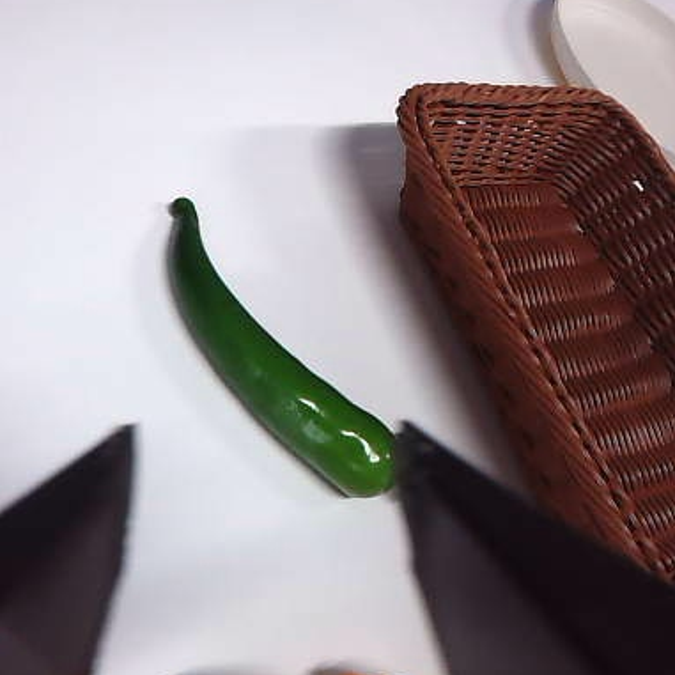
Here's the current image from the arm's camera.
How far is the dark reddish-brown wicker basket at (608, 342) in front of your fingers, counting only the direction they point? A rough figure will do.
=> Only counting the approach direction, the dark reddish-brown wicker basket is forward of the fingertip plane by 29 centimetres.
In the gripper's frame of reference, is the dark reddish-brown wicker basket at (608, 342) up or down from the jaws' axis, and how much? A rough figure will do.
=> The gripper's vertical error to the dark reddish-brown wicker basket at (608, 342), expressed in its own frame, is 11 centimetres down.
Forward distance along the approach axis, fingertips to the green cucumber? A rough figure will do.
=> Only counting the approach direction, the green cucumber is forward of the fingertip plane by 18 centimetres.
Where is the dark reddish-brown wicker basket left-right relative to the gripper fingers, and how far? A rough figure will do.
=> The lateral shift required before the jaws line up with the dark reddish-brown wicker basket is 19 centimetres right.
